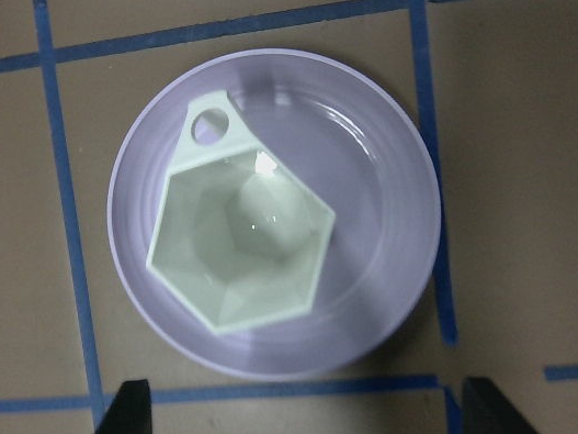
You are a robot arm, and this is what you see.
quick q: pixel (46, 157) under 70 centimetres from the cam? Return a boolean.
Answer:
True
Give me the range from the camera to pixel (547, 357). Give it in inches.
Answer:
About 13.8 inches.
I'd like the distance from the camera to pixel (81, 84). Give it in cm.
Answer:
About 35.1 centimetres.
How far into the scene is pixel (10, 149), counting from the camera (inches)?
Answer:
About 14.2 inches.
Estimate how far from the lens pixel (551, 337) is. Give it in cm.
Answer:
About 34.8 centimetres.
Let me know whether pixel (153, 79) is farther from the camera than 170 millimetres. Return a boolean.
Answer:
True
